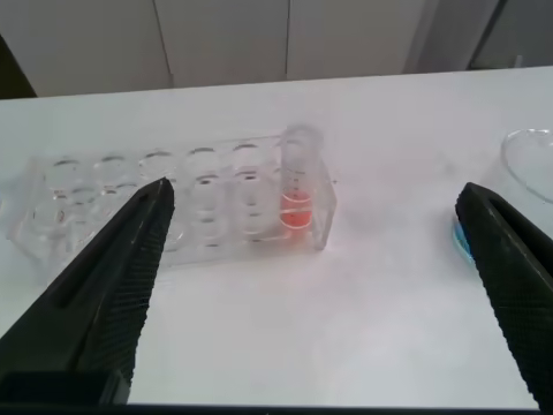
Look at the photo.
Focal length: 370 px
<question>The point at (x=355, y=191) from the tube at pixel (x=298, y=183), distance?</question>
<answer>about 4.8 inches</answer>
<question>distance camera the point at (x=256, y=74)</question>
<answer>about 50.4 inches</answer>
<question>For this image, determine the depth of the tube at pixel (x=298, y=183).</question>
<answer>about 10.7 inches</answer>
<question>Range to the point at (x=197, y=318)?</question>
<answer>about 11.7 inches</answer>
<question>How far does the point at (x=143, y=210) sit from the point at (x=430, y=219)?</question>
<answer>about 12.5 inches</answer>
